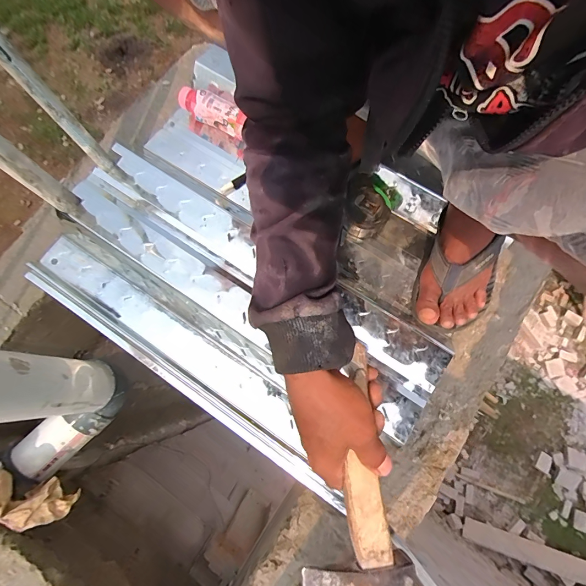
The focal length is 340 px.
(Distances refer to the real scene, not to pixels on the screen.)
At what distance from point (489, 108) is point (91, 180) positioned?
544mm

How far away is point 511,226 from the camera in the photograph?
20.9 centimetres

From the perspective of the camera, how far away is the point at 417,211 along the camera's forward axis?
0.54 meters

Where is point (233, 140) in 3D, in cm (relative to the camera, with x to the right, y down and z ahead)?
(-10.6, -26.9, 60.5)

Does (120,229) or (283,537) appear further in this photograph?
(120,229)

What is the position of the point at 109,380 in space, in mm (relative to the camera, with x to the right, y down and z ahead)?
(-280, 134, 526)

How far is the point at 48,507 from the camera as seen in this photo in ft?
1.59

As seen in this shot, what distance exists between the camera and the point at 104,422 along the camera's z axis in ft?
1.89

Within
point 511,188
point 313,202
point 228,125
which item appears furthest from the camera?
point 228,125

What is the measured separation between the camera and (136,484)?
781mm

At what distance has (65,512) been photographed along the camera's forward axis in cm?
48.9

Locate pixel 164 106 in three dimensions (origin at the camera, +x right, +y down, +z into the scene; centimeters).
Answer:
(-23.1, -33.7, 62.0)

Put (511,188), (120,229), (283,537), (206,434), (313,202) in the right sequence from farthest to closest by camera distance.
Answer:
(206,434) > (120,229) > (283,537) > (313,202) > (511,188)

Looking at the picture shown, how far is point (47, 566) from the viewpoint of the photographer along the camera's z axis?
1.477ft

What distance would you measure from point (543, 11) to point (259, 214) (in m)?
0.22

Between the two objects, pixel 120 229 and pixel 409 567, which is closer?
pixel 409 567

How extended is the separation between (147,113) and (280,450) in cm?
61.2

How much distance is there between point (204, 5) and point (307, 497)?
0.55 m

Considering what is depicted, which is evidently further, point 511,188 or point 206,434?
point 206,434

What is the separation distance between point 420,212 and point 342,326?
0.33 meters

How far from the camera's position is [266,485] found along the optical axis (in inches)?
43.28

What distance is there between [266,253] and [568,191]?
199mm

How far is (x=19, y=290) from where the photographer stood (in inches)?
20.95
